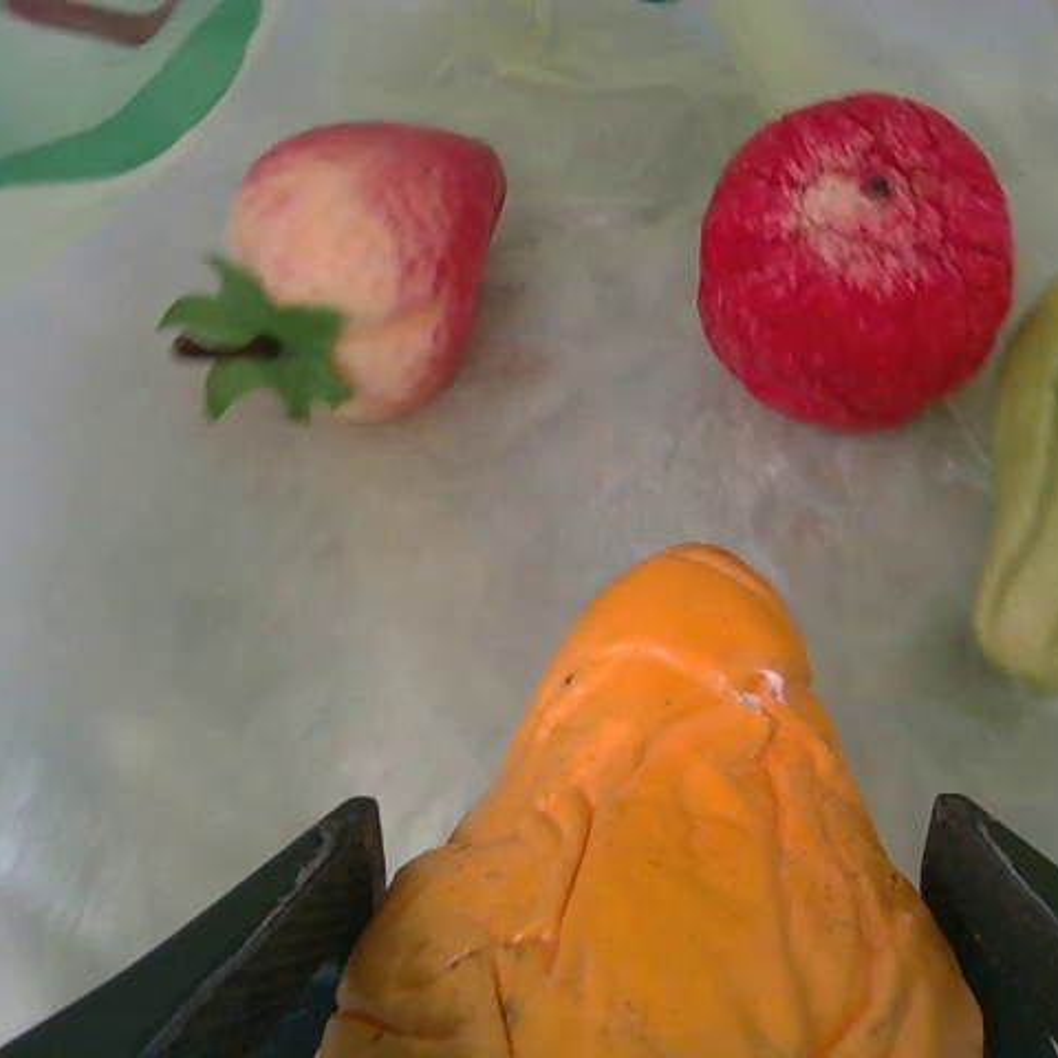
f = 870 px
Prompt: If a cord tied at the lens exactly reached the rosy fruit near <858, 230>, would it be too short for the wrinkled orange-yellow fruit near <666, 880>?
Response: no

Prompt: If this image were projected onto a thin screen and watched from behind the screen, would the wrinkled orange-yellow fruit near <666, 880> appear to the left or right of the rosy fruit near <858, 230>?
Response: right

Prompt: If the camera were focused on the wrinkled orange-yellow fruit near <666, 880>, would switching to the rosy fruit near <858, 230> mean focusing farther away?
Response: yes

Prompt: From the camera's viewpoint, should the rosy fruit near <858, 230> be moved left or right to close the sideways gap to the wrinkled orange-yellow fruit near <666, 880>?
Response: left

